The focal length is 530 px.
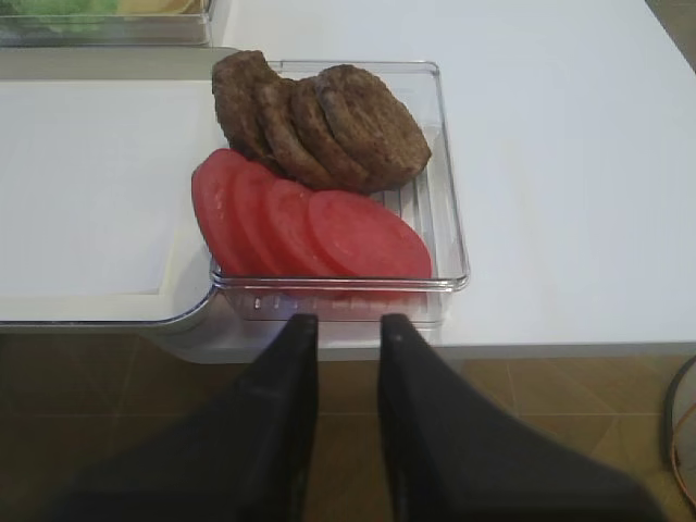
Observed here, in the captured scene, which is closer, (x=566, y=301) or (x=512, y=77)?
(x=566, y=301)

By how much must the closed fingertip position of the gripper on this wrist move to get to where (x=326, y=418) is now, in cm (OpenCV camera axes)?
(-4.7, 30.3, 91.0)

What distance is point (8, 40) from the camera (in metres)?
0.430

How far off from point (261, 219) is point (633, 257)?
23.3 cm

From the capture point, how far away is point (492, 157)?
392 mm

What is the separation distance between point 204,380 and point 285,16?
2.640ft

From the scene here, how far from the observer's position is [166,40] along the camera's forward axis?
0.420m

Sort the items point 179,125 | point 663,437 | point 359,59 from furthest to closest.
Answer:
1. point 663,437
2. point 359,59
3. point 179,125

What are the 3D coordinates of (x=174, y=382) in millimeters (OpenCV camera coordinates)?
(-359, 280, 1085)

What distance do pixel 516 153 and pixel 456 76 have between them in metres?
0.101

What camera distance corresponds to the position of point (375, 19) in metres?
0.502

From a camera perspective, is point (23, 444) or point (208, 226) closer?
point (208, 226)

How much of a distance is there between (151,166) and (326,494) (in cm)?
77.7

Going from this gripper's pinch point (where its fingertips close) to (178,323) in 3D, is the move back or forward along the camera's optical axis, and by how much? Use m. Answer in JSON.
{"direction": "forward", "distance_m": 0.154}

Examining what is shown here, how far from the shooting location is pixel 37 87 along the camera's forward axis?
1.417ft

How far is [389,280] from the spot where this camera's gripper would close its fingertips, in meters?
0.147

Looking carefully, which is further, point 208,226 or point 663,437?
point 663,437

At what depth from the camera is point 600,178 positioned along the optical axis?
0.378 meters

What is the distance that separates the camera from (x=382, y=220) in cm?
31.5

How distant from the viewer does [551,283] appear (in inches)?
12.85

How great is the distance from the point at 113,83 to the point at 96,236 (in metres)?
0.159

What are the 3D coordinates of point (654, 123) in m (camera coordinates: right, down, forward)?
(0.234, -0.094, 0.414)

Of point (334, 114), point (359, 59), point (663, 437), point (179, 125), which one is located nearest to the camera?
point (334, 114)

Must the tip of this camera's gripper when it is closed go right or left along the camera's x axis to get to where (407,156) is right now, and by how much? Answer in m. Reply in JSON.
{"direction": "right", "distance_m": 0.035}

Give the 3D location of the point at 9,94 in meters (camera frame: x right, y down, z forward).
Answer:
(-0.273, -0.120, 0.428)

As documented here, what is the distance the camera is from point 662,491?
95.3cm

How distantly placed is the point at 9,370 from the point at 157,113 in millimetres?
977
